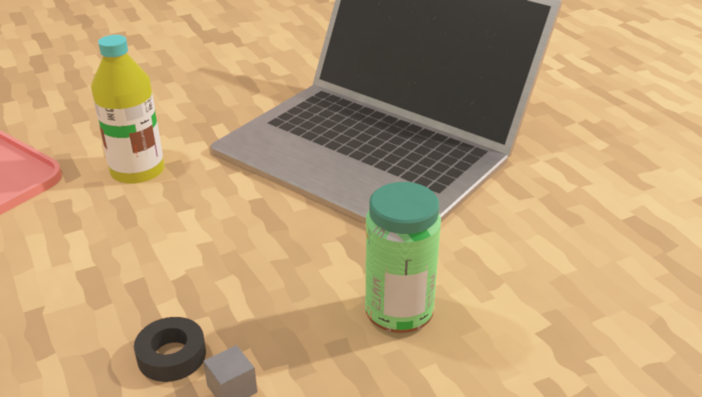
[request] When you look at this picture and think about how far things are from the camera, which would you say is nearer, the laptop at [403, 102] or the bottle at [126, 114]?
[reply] bottle
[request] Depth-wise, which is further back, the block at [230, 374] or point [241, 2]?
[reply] point [241, 2]
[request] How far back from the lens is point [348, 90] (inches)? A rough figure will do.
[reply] 42
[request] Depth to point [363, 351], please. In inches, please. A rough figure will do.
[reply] 28
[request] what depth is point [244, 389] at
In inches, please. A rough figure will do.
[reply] 26
